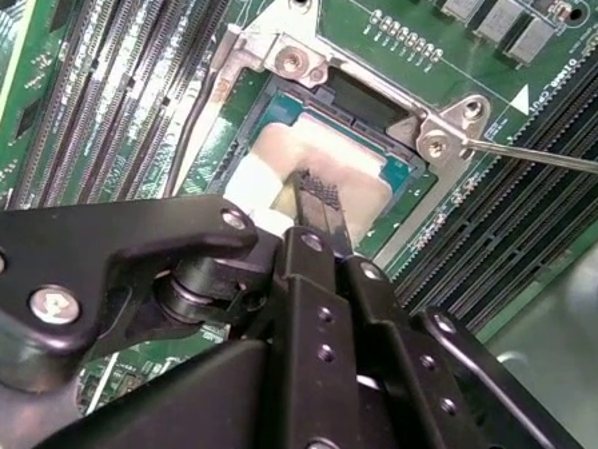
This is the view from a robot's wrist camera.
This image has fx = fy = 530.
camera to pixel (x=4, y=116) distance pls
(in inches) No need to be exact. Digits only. 5
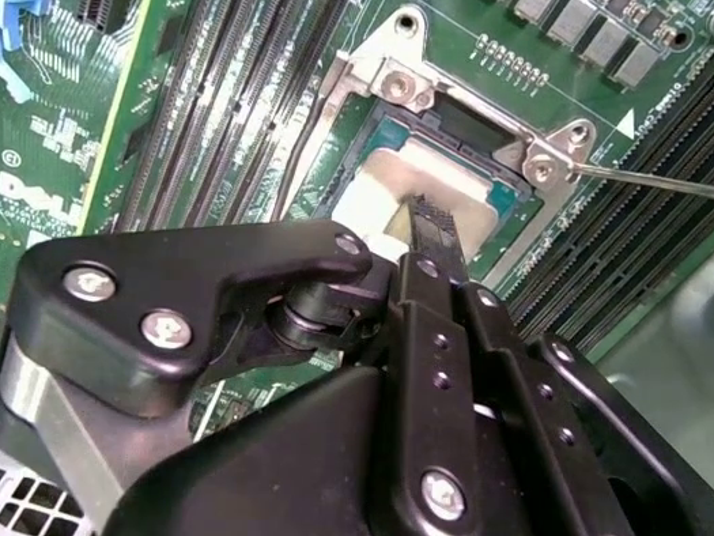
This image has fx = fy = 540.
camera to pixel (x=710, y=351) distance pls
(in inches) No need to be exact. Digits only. 6
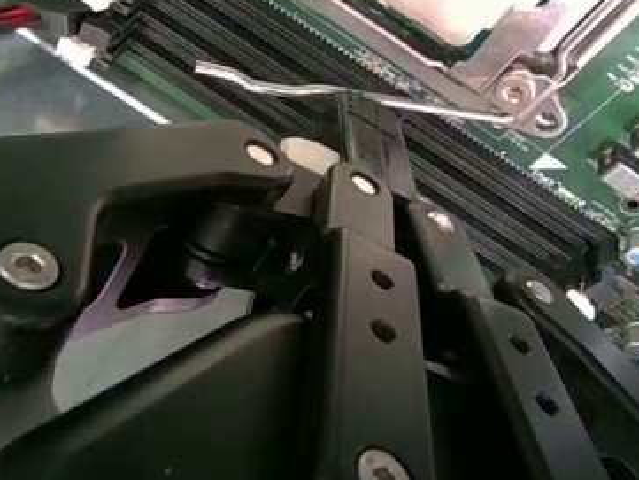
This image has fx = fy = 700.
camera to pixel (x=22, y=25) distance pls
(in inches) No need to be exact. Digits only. 7
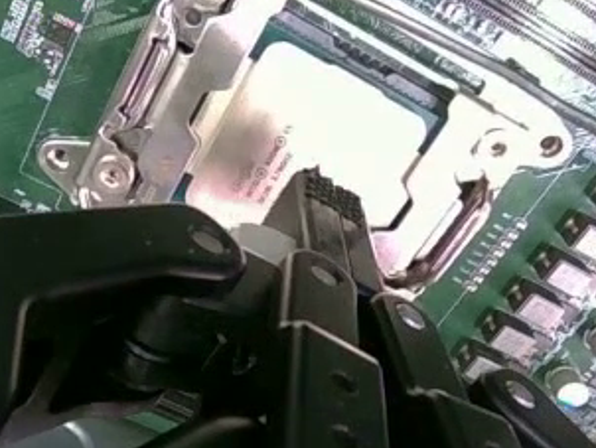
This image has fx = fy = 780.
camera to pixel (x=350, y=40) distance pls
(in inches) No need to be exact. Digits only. 6
